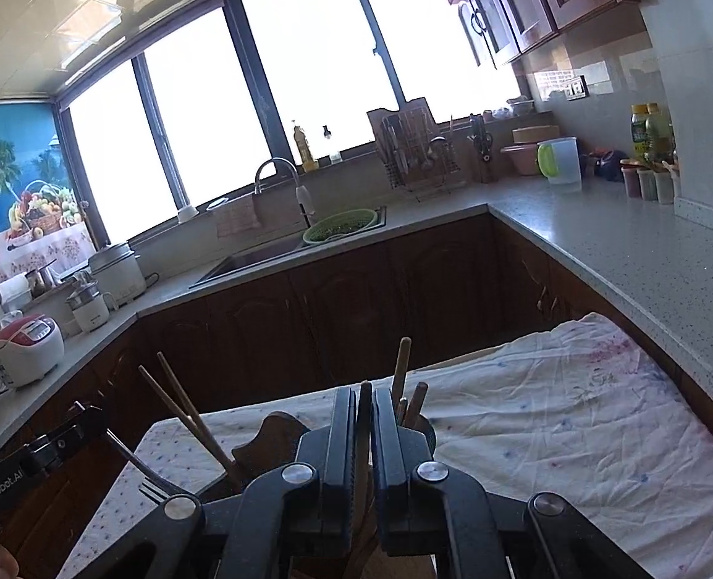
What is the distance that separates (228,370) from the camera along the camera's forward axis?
4.771 feet

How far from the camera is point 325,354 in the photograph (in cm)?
139.2

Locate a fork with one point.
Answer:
[150,488]

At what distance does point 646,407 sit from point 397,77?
1814 millimetres

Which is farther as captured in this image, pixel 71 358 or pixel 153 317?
pixel 153 317

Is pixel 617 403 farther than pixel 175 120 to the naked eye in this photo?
No

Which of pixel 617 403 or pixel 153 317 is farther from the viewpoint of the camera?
pixel 153 317

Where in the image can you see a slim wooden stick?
(364, 432)

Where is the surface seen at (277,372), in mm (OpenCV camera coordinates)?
(-306, 322, 1437)

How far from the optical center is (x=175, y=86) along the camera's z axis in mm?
1757

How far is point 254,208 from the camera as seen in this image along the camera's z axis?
1.757 m

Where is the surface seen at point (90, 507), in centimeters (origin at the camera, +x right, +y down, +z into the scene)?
(-86.7, 69.8, 85.7)

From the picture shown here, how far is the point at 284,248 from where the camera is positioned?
161.9 cm

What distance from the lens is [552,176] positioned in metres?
0.973

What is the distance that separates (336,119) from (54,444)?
1.879 meters

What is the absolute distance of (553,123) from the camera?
149.3 cm

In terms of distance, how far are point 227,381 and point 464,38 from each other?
1851 millimetres

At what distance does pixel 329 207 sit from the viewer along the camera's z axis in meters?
1.710

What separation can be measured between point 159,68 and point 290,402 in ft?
7.013
